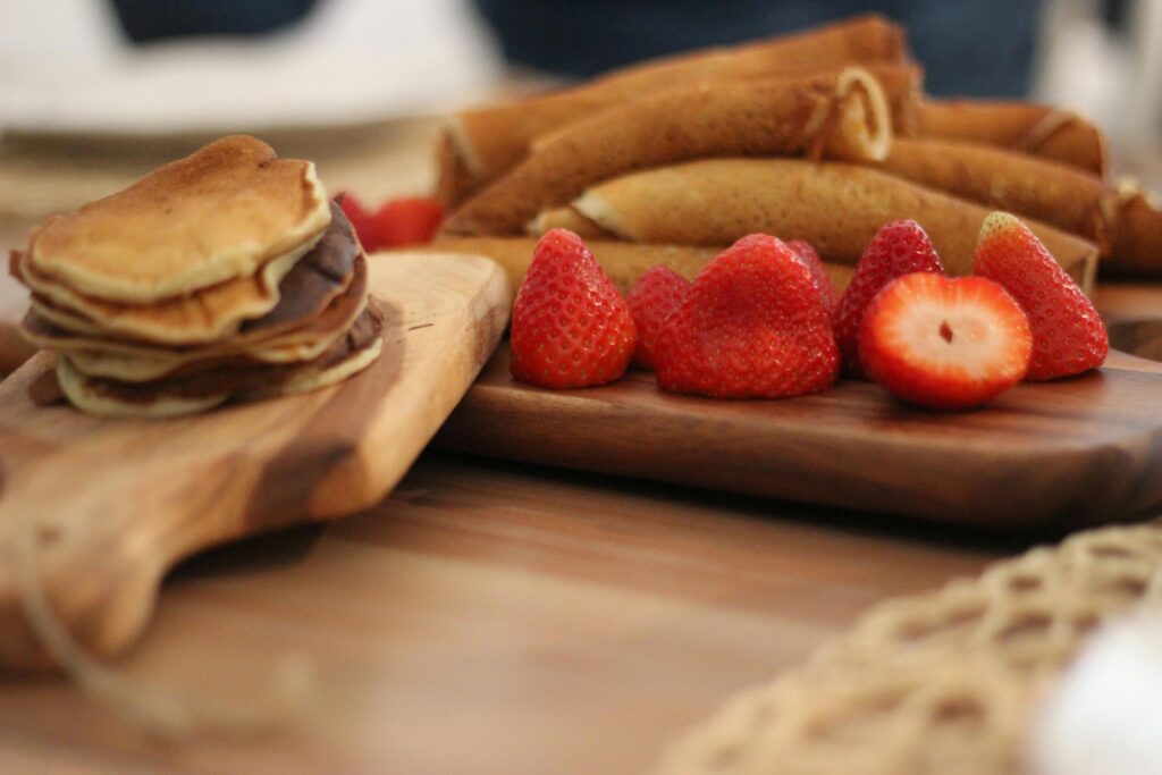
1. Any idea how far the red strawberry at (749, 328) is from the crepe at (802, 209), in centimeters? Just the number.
6.9
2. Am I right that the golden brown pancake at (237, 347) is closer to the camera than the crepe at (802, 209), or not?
yep
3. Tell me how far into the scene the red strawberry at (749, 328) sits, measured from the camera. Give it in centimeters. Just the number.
33.4
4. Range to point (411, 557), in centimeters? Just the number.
30.9
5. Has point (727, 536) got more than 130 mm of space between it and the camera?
yep
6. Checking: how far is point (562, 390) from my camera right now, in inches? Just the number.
13.6
